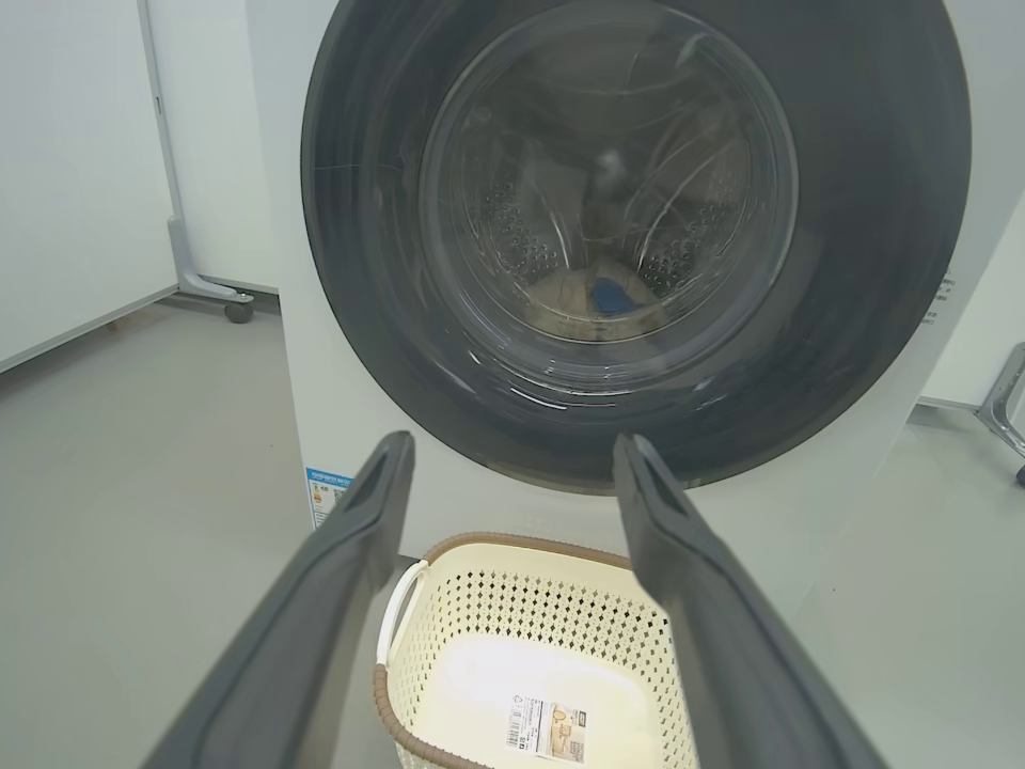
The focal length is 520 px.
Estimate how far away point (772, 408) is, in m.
0.423
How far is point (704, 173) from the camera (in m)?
0.418
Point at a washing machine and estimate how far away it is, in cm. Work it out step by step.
Location: (643, 209)
Endpoints: (281, 305), (961, 305)
Span in the image = 961 - 281 = 680 px
True span ≈ 59.7 cm
Distance from the camera = focal length · true span / span in the image = 520 · 59.7 / 680 = 45.7 cm
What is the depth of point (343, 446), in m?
0.603
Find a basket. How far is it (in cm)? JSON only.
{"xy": [524, 655], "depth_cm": 58.5}
